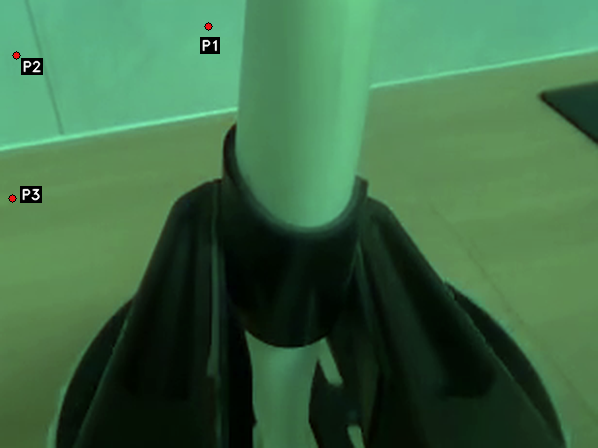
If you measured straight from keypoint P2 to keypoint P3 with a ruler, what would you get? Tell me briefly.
Going straight from keypoint P2 to keypoint P3 covers 151 millimetres.

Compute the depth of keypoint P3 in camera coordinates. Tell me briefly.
From the lens, keypoint P3 is about 557 millimetres away.

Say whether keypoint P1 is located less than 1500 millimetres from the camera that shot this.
yes

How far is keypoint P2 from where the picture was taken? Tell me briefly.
The camera sees keypoint P2 at a depth of 602 millimetres.

